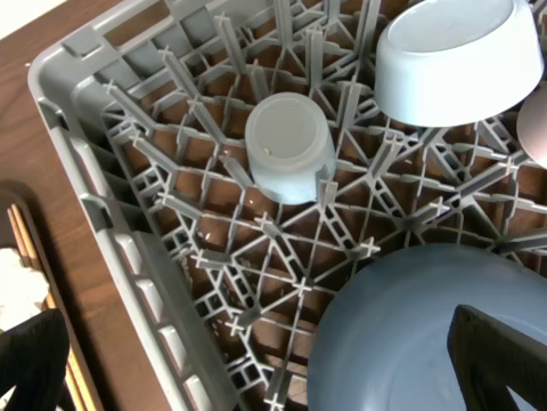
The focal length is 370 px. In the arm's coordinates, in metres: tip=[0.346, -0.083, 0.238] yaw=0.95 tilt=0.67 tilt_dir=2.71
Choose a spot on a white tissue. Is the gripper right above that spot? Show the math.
White tissue: at (15, 284)
Where the gripper would land: (301, 305)
Gap right in the image: about -0.277 m
Gap up in the image: about 0.016 m
Image right, in the arm's axes = (cos(yaw), sin(yaw)) = (cos(0.95), sin(0.95)) = (0.582, 0.813)
Image up, in the arm's axes = (-sin(yaw), cos(yaw)) = (-0.813, 0.582)
Move = gap right * image right + gap up * image up = -0.277 * (0.582, 0.813) + 0.016 * (-0.813, 0.582) = (-0.174, -0.216) m
New position = tip + move = (0.346, -0.083) + (-0.174, -0.216) = (0.172, -0.299) m
Length of the move = sqrt((-0.174)^2 + (-0.216)^2) = 0.277 m
Lined up (within 0.02 m)? 0.277 >= 0.02, so no
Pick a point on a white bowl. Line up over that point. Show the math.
White bowl: at (458, 55)
Where the gripper would land: (301, 305)
Gap right in the image: about 0.107 m
Gap up in the image: about 0.158 m
Image right, in the arm's axes = (cos(yaw), sin(yaw)) = (cos(0.95), sin(0.95)) = (0.582, 0.813)
Image up, in the arm's axes = (-sin(yaw), cos(yaw)) = (-0.813, 0.582)
Move = gap right * image right + gap up * image up = 0.107 * (0.582, 0.813) + 0.158 * (-0.813, 0.582) = (-0.066, 0.179) m
New position = tip + move = (0.346, -0.083) + (-0.066, 0.179) = (0.280, 0.096) m
Length of the move = sqrt((-0.066)^2 + 0.179^2) = 0.191 m
Lined up before moving (within 0.02 m)? 0.191 >= 0.02, so no
